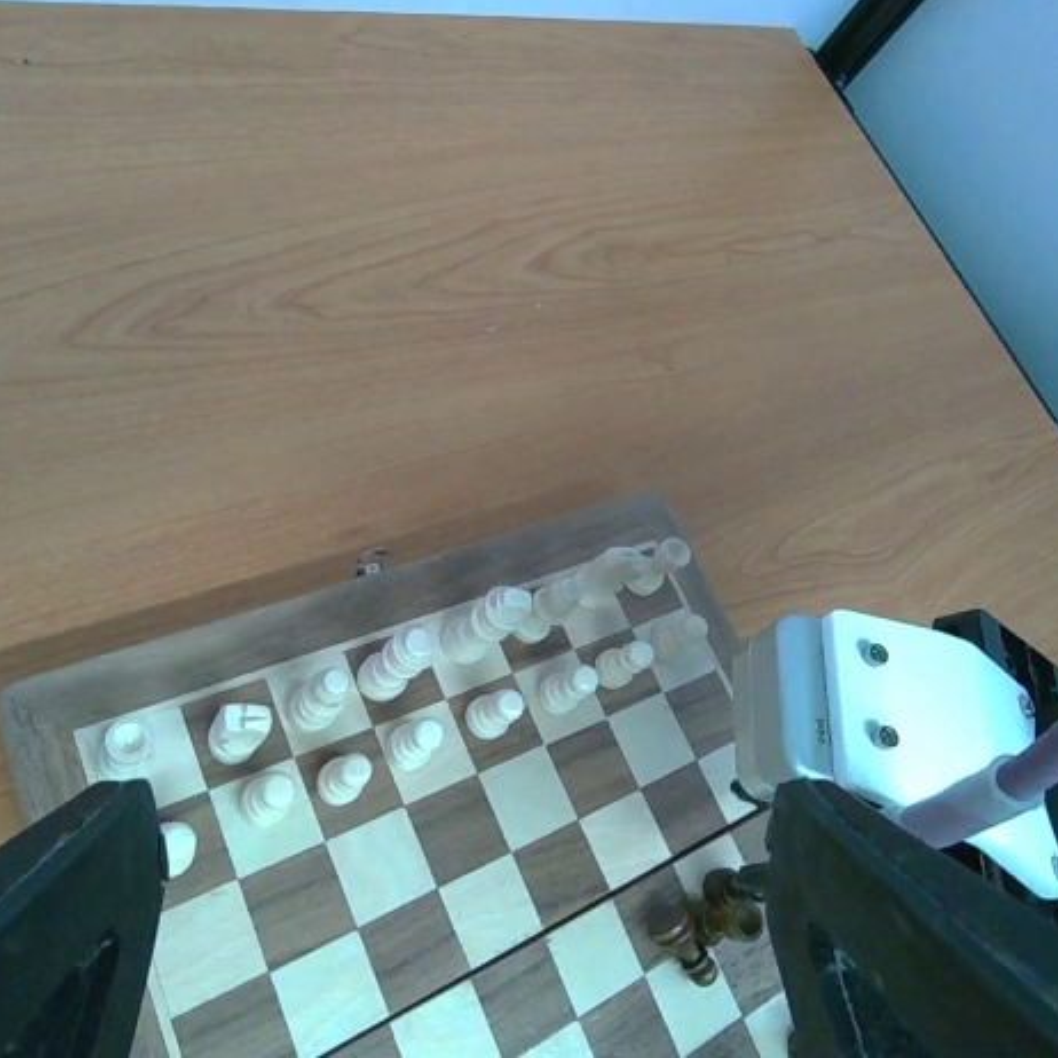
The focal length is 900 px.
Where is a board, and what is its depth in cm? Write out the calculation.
Position in the image: (337, 919)
Edges: (337, 586), (458, 980)
Span in the image = √((458 − 337)² + (980 − 586)²) = 412 px
Actual span ≈ 14.3 cm
Depth = focal length × actual span ÷ span in the image = 900 × 14.3 ÷ 412 = 31.2 cm
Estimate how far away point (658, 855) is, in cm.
34.1
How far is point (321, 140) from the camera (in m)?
0.47
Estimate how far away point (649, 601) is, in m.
0.39
